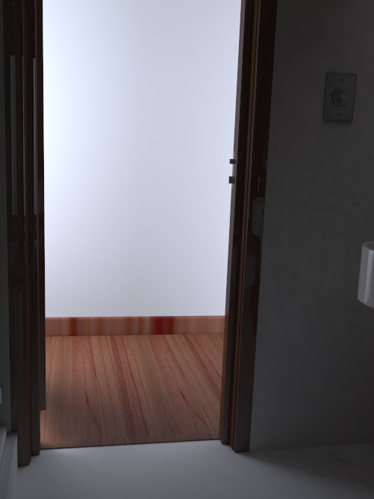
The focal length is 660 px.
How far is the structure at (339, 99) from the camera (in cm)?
231.4
